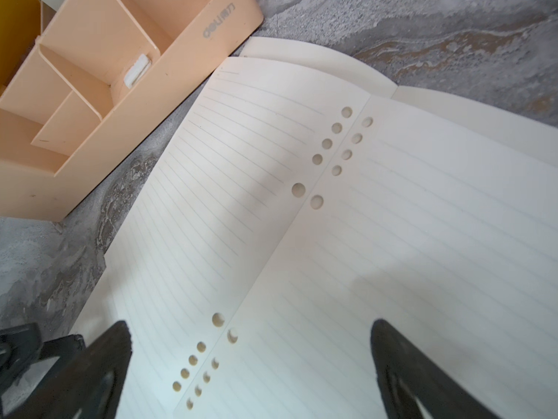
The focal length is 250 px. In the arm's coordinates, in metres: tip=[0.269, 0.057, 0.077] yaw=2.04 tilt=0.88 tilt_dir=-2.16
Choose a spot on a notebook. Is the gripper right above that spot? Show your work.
Notebook: at (341, 199)
Spot straight below the gripper: (308, 312)
Error right in the image ≈ 0.025 m
Error up in the image ≈ 0.060 m
Image right, in the arm's axes = (cos(yaw), sin(yaw)) = (cos(2.04), sin(2.04)) = (-0.452, 0.892)
Image up, in the arm's axes = (-sin(yaw), cos(yaw)) = (-0.892, -0.452)
Move = error right × image right + error up × image up = 0.025 × (-0.452, 0.892) + 0.060 × (-0.892, -0.452) = (-0.065, -0.005) m
Goal = tip + move = (0.269, 0.057) + (-0.065, -0.005) = (0.204, 0.052) m
Length of the move = √((-0.065)² + (-0.005)²) = 0.065 m
Lined up (within 0.02 m)? 0.065 ≥ 0.02, so no
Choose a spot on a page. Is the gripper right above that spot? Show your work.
Page: at (250, 148)
Spot straight below the gripper: (308, 312)
Error right in the image ≈ -0.034 m
Error up in the image ≈ 0.101 m
Image right, in the arm's axes = (cos(yaw), sin(yaw)) = (cos(2.04), sin(2.04)) = (-0.452, 0.892)
Image up, in the arm's axes = (-sin(yaw), cos(yaw)) = (-0.892, -0.452)
Move = error right × image right + error up × image up = -0.034 × (-0.452, 0.892) + 0.101 × (-0.892, -0.452) = (-0.075, -0.076) m
Goal = tip + move = (0.269, 0.057) + (-0.075, -0.076) = (0.194, -0.019) m
Length of the move = √((-0.075)² + (-0.076)²) = 0.107 m
Lined up (within 0.02 m)? 0.107 ≥ 0.02, so no
